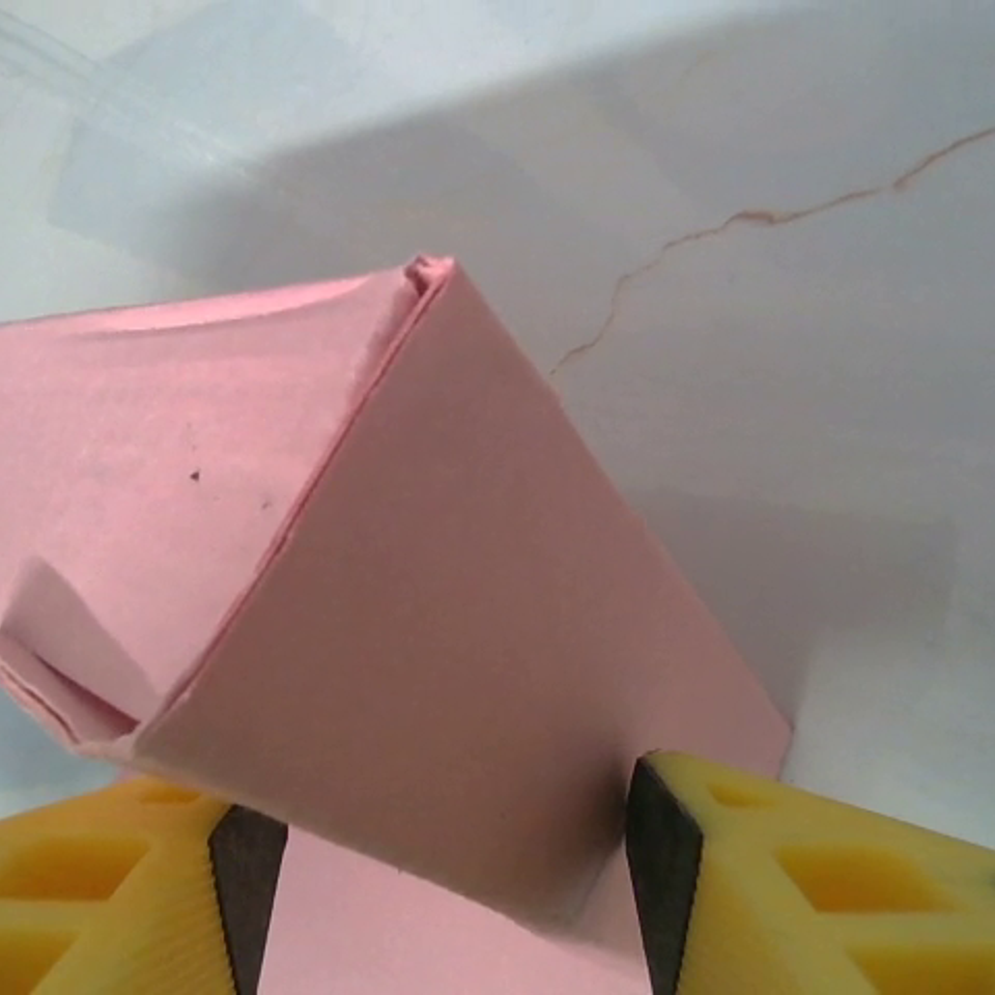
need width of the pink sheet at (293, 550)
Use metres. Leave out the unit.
0.05
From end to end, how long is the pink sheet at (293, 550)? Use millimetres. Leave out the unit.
90
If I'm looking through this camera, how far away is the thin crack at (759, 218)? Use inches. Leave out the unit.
6
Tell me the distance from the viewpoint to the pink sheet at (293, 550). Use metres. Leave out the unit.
0.06
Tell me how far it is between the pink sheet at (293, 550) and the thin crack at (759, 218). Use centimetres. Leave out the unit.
12
